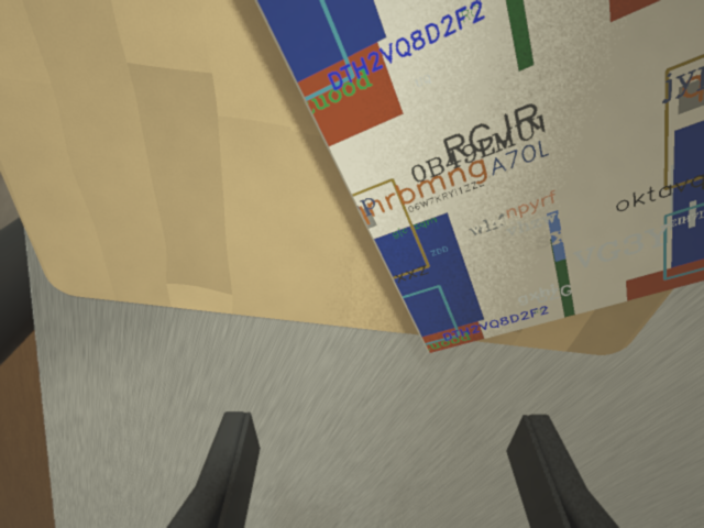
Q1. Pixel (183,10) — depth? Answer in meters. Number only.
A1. 0.140

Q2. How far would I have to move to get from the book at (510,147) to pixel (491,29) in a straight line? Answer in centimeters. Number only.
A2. 4.4

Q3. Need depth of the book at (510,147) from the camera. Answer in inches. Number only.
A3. 6.1

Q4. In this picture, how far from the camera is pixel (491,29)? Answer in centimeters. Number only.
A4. 13.2

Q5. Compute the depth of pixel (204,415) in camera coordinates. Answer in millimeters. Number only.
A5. 290

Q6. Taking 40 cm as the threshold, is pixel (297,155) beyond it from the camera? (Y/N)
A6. N.

